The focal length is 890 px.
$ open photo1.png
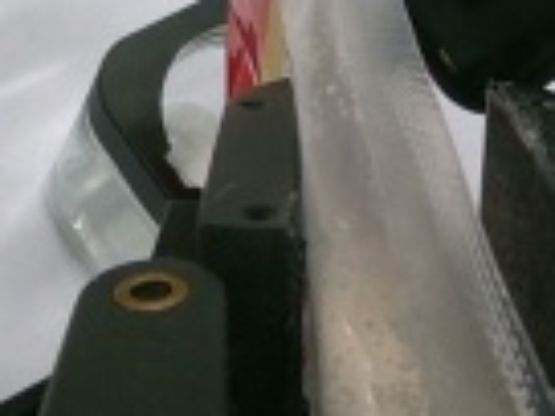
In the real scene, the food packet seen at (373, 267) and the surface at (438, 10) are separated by 16.4 cm, point to point.
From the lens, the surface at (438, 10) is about 23.4 cm away.
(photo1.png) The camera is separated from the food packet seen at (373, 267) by 8.5 cm.
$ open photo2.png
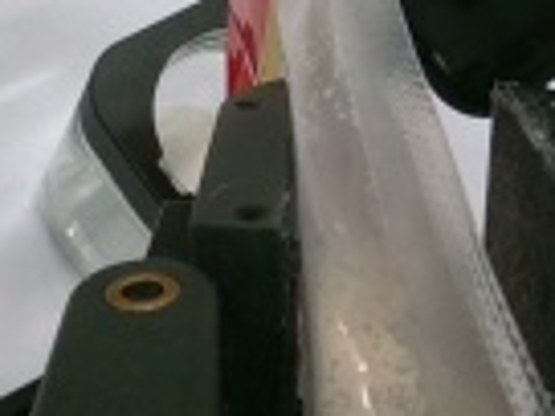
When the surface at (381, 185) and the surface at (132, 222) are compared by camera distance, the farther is the surface at (132, 222).
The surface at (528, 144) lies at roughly 9.3 cm from the camera.
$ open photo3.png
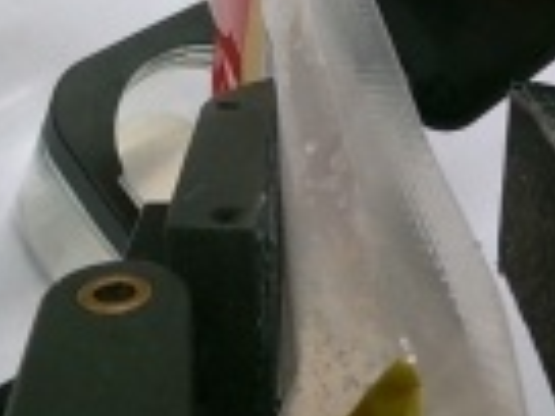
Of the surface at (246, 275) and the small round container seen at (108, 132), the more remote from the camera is the small round container seen at (108, 132).
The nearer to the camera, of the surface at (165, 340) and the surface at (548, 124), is the surface at (165, 340).
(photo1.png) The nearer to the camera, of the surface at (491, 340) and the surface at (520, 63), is the surface at (491, 340).
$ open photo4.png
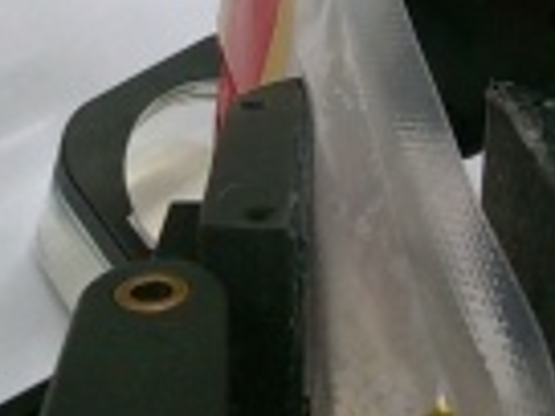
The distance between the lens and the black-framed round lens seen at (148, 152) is 23.8 cm.
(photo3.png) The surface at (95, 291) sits 7.6 cm from the camera.
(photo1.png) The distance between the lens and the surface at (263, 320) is 8.2 cm.
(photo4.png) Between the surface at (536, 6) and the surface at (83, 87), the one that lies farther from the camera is the surface at (83, 87).
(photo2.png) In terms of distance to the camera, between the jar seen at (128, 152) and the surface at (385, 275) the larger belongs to the jar seen at (128, 152).
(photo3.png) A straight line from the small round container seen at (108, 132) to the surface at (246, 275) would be 15.0 cm long.
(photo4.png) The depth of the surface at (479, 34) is 21.5 cm.
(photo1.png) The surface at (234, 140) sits 9.6 cm from the camera.
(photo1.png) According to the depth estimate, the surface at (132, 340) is 7.0 cm from the camera.
